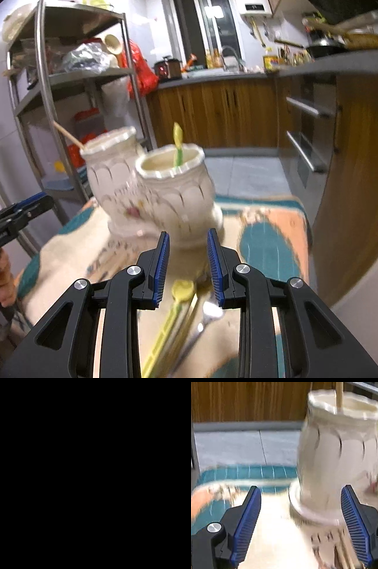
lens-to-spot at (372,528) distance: 3 inches
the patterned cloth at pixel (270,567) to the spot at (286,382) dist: 61 inches
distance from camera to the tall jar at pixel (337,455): 7 inches
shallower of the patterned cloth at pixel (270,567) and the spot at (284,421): the patterned cloth at pixel (270,567)
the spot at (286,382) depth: 58 inches
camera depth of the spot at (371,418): 6 inches
